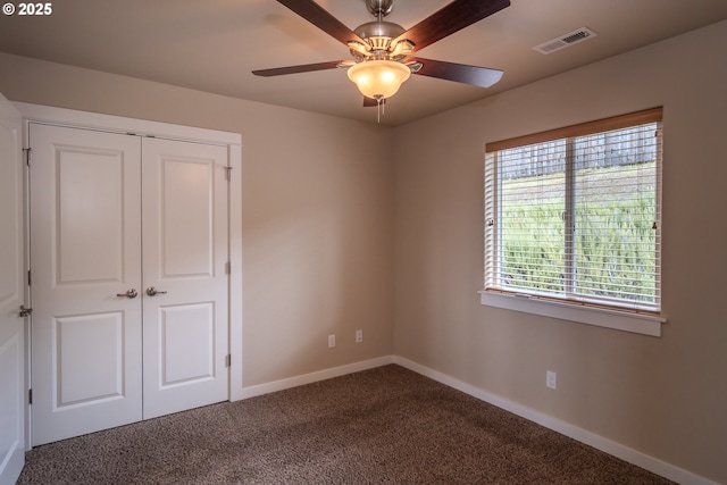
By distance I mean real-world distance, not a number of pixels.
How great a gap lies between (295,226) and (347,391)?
1540mm

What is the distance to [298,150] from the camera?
365 cm

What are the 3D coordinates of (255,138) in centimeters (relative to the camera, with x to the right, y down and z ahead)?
(-92, -89, 341)

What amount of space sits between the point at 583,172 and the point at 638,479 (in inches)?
74.5

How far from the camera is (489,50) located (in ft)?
7.95

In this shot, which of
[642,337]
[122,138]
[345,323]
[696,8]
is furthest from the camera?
[345,323]

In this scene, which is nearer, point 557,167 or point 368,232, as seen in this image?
point 557,167

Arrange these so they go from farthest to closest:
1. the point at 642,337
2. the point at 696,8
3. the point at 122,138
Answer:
the point at 122,138 → the point at 642,337 → the point at 696,8

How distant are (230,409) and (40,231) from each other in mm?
1833

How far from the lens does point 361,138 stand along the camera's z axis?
160 inches

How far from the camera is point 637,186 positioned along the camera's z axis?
8.11 feet

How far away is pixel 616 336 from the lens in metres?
2.54

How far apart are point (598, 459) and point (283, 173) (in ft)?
10.2

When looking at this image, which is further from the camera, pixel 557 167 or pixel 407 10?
pixel 557 167

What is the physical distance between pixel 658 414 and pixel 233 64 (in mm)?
3403

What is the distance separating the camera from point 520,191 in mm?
3156

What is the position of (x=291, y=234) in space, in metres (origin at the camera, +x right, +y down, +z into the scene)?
(-0.66, -0.07, 3.64)

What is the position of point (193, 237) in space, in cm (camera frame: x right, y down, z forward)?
(-134, -4, 315)

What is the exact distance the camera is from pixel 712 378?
2.15 m

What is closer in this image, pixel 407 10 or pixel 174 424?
pixel 407 10

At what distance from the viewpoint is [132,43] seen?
2365 millimetres

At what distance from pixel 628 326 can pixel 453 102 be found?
2142 millimetres

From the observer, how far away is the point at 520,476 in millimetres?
2307
